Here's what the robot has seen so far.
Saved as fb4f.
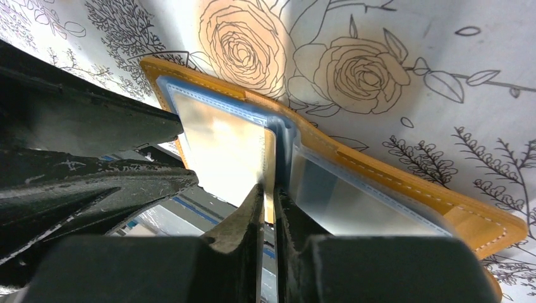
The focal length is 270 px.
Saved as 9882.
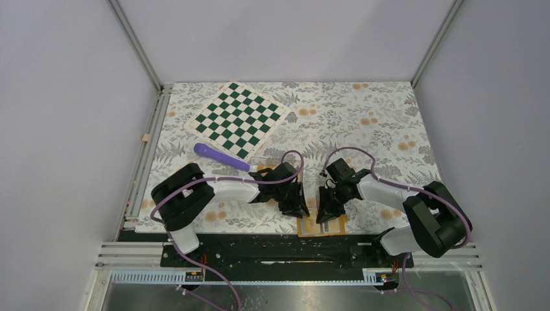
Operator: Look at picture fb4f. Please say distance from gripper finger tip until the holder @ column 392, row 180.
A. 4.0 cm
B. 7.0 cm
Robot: B
